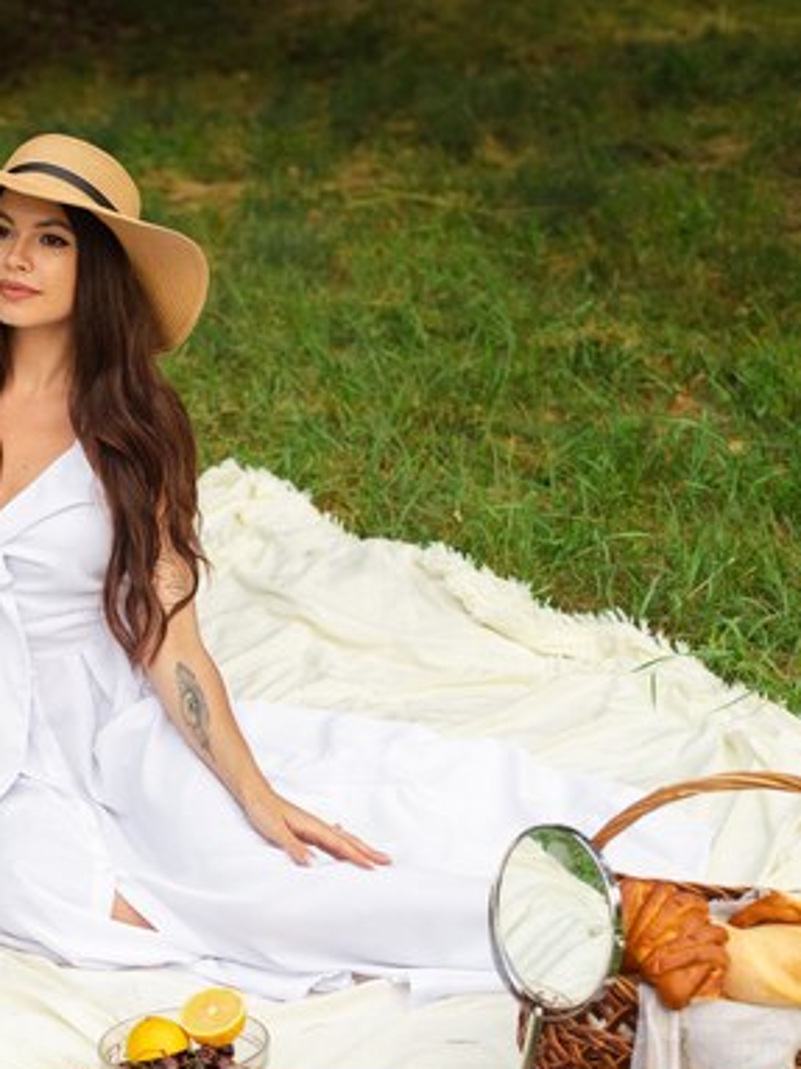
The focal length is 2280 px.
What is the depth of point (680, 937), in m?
3.455
